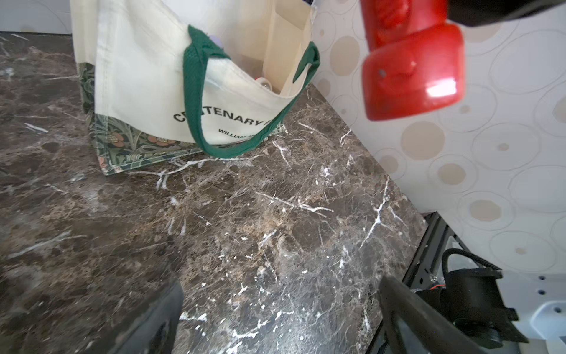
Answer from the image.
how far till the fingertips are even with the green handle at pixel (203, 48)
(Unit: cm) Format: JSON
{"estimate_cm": 11.8}
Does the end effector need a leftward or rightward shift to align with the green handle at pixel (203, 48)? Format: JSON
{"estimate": "left"}
